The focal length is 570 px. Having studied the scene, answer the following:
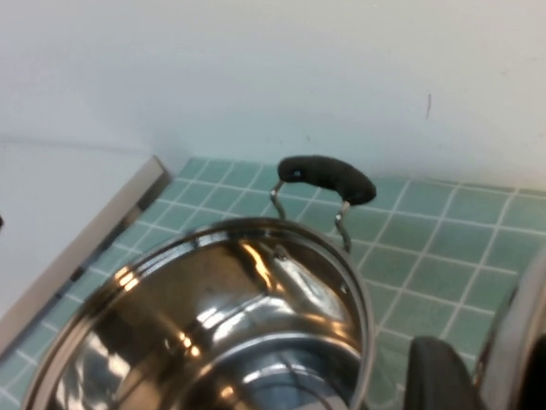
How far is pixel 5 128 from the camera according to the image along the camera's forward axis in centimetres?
107.9

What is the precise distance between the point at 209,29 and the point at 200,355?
1.077 feet

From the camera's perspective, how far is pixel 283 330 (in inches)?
17.99

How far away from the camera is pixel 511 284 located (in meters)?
0.441

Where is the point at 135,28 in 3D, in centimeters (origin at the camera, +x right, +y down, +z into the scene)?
(-15.6, -19.9, 65.1)

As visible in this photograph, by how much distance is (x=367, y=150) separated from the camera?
60.9 centimetres

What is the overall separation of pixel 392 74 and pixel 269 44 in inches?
5.01

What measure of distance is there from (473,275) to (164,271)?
248 millimetres

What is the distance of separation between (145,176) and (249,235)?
47.7 centimetres

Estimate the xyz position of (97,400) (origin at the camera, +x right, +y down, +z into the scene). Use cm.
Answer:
(-12.4, 13.8, 40.0)

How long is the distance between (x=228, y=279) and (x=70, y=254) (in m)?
0.410

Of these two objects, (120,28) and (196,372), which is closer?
(196,372)

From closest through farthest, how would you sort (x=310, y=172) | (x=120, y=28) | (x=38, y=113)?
1. (x=310, y=172)
2. (x=120, y=28)
3. (x=38, y=113)

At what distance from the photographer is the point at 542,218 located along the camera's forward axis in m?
0.478

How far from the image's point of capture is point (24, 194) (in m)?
0.939

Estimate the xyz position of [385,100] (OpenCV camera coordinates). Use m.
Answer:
(0.105, -0.098, 0.541)

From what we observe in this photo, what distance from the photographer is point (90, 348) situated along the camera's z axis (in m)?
0.404

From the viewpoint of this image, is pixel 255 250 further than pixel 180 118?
No

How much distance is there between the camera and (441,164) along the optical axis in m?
0.567

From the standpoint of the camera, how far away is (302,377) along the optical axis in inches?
17.58

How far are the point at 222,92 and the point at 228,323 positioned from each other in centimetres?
30.2

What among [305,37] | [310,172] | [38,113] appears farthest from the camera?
[38,113]
